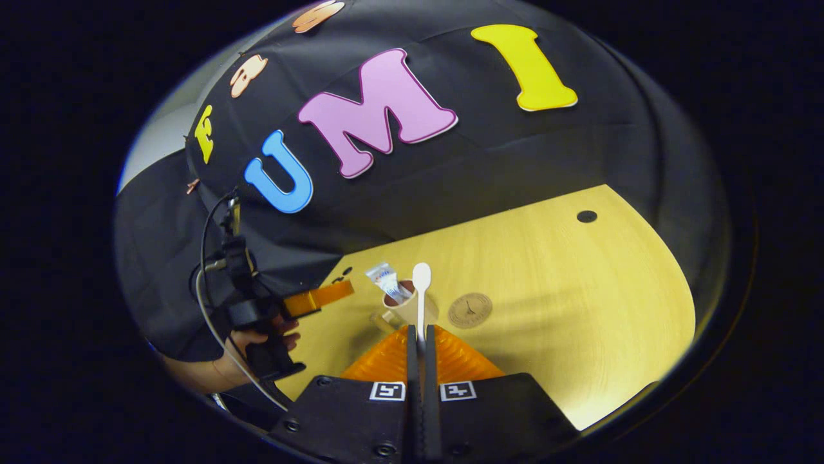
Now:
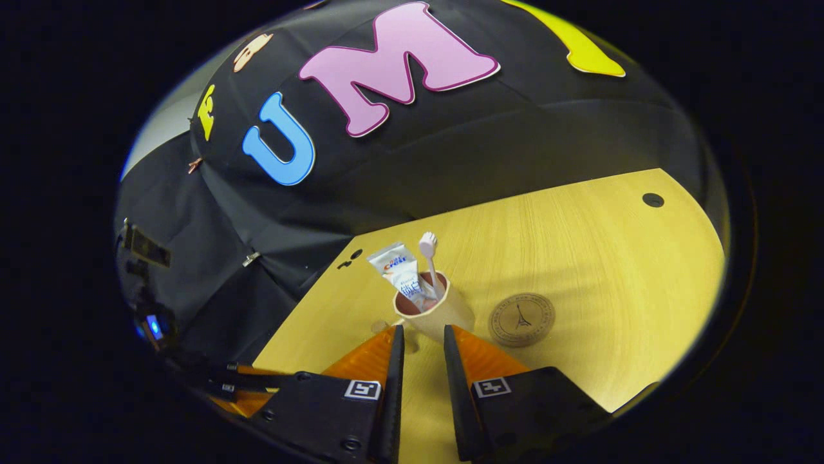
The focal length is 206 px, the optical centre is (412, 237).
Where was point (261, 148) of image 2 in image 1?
[263, 179]
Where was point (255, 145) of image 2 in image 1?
[257, 175]
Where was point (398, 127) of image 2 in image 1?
[380, 170]
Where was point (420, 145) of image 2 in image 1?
[396, 185]
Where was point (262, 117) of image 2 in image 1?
[265, 151]
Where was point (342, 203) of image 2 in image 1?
[335, 229]
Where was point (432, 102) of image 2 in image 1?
[405, 152]
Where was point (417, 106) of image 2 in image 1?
[394, 155]
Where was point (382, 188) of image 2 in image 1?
[367, 217]
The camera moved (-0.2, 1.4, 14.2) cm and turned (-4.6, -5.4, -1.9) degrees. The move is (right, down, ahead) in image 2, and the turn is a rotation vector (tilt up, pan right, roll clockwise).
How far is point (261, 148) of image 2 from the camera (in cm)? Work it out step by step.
Match in image 1: (263, 179)
Lens distortion: too large to triangulate
Depth ≈ 42.8 cm
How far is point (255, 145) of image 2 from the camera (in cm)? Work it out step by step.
Match in image 1: (257, 175)
Lens distortion: too large to triangulate
Depth ≈ 41.8 cm
